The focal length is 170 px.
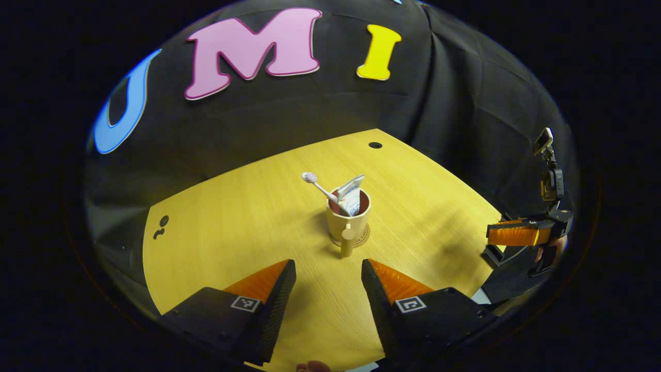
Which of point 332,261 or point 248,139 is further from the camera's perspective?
point 248,139

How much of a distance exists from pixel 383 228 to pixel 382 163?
0.286 metres

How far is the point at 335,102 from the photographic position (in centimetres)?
49.7

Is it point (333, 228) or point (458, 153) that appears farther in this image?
point (458, 153)

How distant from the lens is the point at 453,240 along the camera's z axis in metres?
0.303

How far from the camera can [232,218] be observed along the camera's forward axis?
37.4cm

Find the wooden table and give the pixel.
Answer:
(423, 217)

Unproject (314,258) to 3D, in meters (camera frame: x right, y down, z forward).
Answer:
(-0.030, 0.152, 0.302)

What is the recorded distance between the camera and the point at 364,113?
0.598 m

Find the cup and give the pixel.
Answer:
(348,219)

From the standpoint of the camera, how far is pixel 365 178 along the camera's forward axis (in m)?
0.482

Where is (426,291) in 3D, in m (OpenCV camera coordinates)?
(0.062, 0.074, 0.073)

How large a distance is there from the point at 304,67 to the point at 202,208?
56.1cm

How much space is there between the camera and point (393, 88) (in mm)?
534

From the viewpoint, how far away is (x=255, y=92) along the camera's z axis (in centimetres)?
34.3

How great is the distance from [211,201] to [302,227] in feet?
1.027

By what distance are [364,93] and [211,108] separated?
518 millimetres

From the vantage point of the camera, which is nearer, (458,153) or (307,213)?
(307,213)

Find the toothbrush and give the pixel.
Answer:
[318,187]

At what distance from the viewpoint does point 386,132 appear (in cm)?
73.8

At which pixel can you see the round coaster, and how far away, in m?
(364,237), 0.333 m
